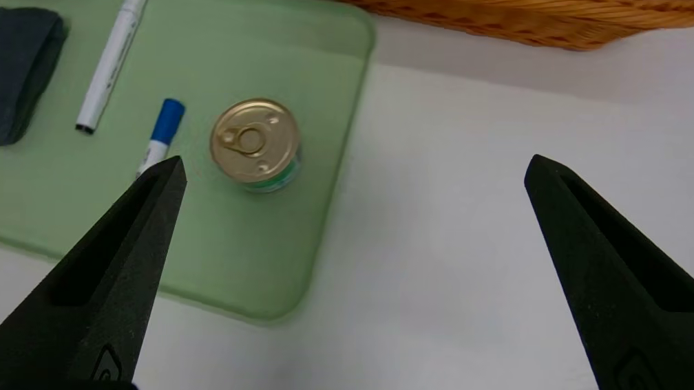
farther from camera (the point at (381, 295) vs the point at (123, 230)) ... the point at (381, 295)
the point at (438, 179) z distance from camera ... 34.5 centimetres
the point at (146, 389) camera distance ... 31.4 centimetres
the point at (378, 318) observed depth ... 32.0 centimetres
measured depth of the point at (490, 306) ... 31.9 centimetres
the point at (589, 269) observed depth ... 9.4 centimetres
